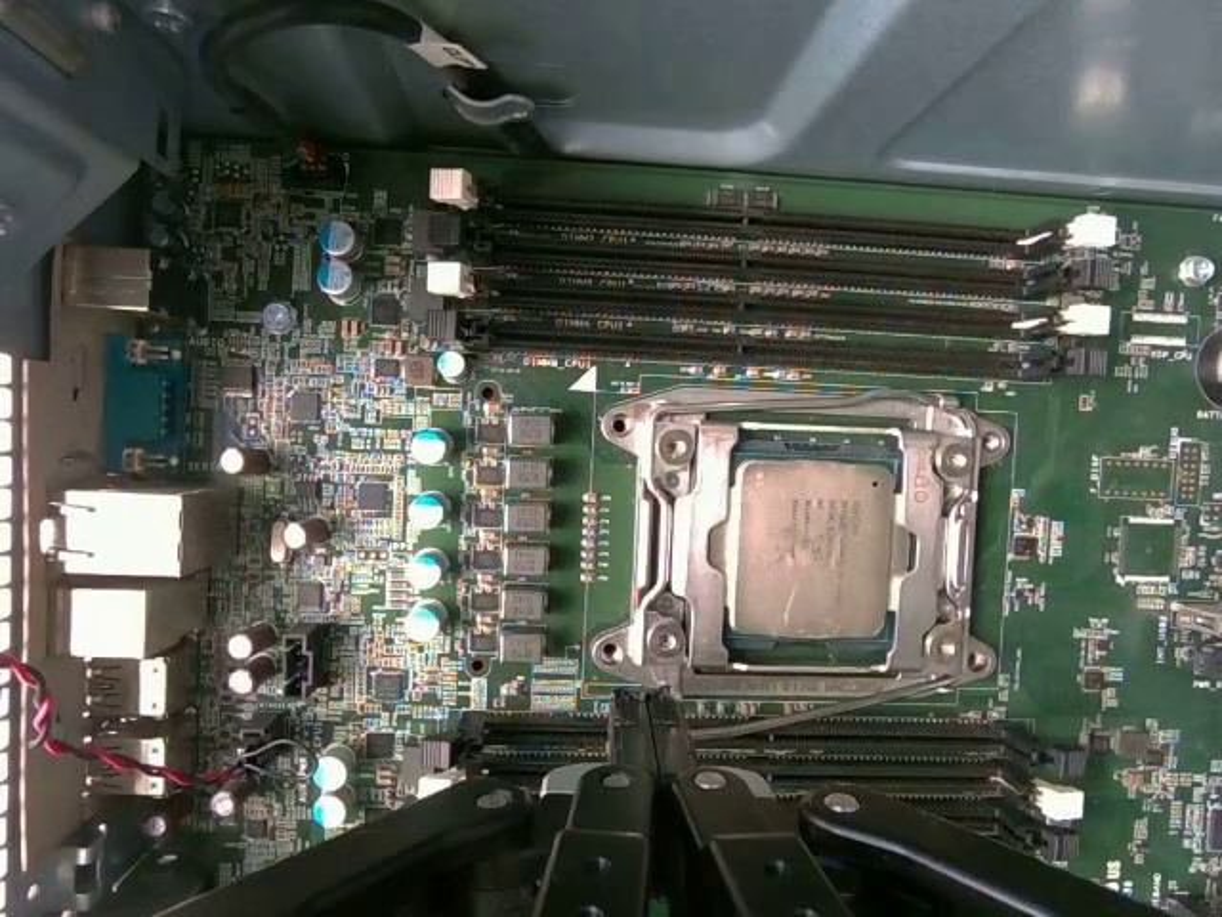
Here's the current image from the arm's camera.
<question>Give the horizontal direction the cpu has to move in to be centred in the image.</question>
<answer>left</answer>
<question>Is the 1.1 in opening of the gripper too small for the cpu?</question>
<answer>yes</answer>
